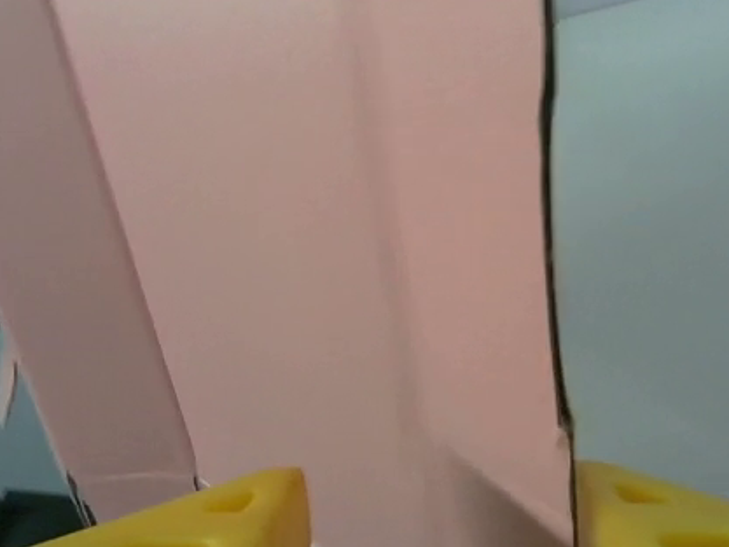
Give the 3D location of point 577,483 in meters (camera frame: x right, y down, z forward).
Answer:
(0.027, 0.026, 0.084)

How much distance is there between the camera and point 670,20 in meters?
0.625

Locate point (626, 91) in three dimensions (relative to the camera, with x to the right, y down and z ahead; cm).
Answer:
(24.1, -16.7, 60.1)

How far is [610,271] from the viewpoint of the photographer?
0.456 meters

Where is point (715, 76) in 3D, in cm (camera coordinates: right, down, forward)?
(27.9, -15.7, 51.1)

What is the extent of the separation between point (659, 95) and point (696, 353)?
0.939ft

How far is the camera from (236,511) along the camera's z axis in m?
0.081

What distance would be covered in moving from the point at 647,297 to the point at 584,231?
0.108m

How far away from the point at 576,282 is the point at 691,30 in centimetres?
29.1

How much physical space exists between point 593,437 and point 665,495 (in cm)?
31.5

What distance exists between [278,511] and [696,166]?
462 mm

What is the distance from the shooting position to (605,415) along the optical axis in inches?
14.83

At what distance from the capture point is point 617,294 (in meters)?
0.435

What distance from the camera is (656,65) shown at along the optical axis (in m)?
0.591

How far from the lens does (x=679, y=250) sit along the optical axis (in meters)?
0.420

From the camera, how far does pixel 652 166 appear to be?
499mm

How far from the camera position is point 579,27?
0.779m

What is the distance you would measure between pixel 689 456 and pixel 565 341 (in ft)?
0.431
